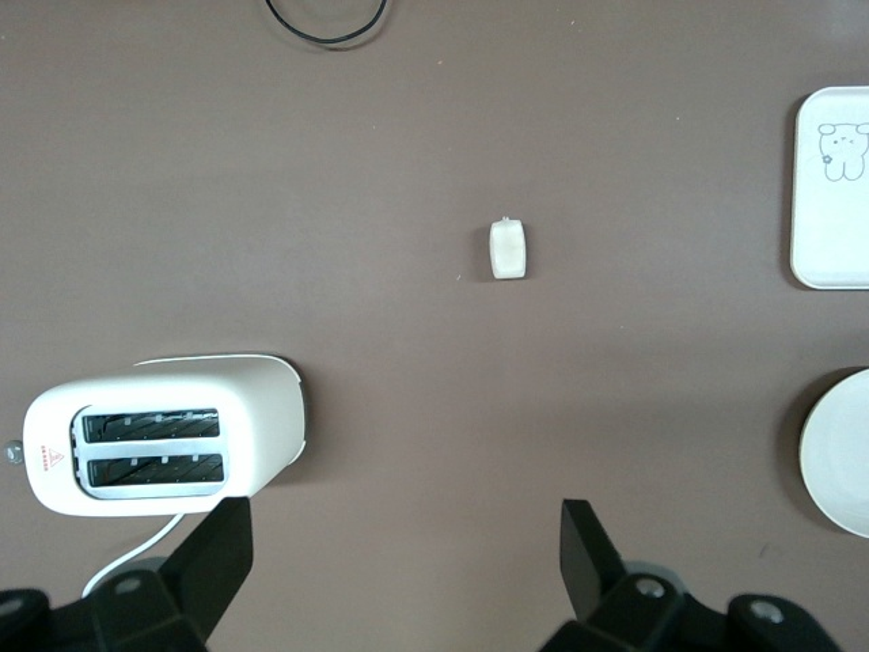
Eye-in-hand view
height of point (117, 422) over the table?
4.8 inches.

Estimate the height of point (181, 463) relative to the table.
4.4 inches.

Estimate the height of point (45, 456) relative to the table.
6.2 inches.

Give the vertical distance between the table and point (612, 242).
0.0 inches.

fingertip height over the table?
17.9 inches.

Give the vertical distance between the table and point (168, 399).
6.0 inches.

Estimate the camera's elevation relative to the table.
24.2 inches.

